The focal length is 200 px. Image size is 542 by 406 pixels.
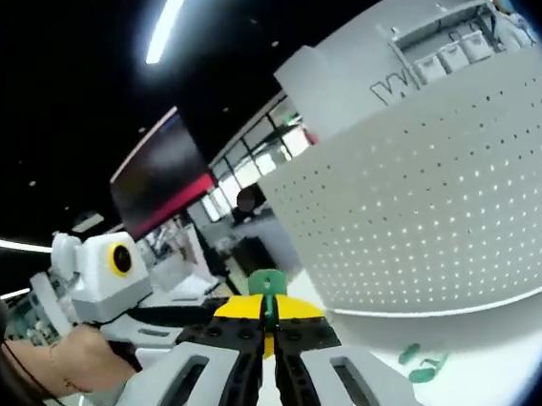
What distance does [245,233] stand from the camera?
110.27 inches

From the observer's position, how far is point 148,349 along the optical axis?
0.278 ft

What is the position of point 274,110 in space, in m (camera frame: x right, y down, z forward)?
(0.071, -1.895, 3.820)

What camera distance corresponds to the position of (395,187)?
235mm

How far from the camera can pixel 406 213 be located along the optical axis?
0.237 m

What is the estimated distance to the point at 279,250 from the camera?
2.484 meters

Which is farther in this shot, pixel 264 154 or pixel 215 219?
pixel 215 219

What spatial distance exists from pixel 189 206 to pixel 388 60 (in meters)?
2.746

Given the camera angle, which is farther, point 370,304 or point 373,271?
point 370,304

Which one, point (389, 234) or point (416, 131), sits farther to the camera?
point (389, 234)

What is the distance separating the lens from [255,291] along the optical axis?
0.120 meters

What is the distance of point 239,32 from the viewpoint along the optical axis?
69.13 inches

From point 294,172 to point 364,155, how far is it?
128mm

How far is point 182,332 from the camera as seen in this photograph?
0.103 metres

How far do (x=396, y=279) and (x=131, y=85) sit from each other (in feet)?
8.832

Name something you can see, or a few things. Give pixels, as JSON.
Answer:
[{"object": "worktop", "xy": [494, 371]}, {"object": "white perforated plate", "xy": [456, 194]}]

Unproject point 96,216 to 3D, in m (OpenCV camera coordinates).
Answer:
(-4.604, 0.377, 3.876)

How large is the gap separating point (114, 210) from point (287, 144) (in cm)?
469.5
